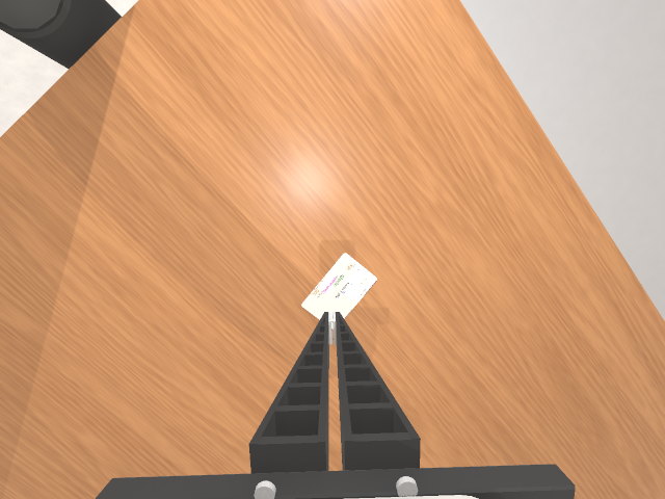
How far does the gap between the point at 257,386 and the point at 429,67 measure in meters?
0.43

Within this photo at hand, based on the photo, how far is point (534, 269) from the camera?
11.85 inches

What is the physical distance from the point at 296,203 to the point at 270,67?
145 mm

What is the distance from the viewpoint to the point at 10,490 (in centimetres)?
30.7

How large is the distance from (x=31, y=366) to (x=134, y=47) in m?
0.39

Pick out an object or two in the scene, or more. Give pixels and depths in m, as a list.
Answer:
- card [340, 288]: 0.290 m

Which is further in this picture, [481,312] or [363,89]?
[481,312]

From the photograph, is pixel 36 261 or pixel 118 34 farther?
pixel 36 261

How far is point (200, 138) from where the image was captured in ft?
0.85

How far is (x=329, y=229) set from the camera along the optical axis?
0.919ft

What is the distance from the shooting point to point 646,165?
1140mm

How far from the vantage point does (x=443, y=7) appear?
0.25m

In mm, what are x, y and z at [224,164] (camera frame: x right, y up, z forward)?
(-120, 95, 264)

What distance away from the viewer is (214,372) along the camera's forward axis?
0.979 ft

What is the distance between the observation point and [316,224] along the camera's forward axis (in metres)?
0.28

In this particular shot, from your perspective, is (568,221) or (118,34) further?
(568,221)

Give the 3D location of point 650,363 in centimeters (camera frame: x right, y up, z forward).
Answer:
(44.7, -16.0, 33.1)

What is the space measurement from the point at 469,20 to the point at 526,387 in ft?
1.51
